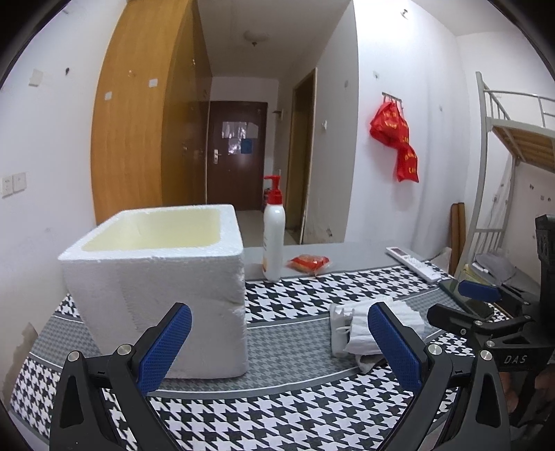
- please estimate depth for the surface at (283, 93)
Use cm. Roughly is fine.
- Approximately 286 cm
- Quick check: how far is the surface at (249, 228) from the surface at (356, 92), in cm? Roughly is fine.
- Approximately 224 cm
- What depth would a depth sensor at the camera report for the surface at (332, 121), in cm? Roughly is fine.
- Approximately 152 cm
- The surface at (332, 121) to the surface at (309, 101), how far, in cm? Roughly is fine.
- Approximately 101 cm
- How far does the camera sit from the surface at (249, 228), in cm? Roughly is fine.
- Approximately 299 cm
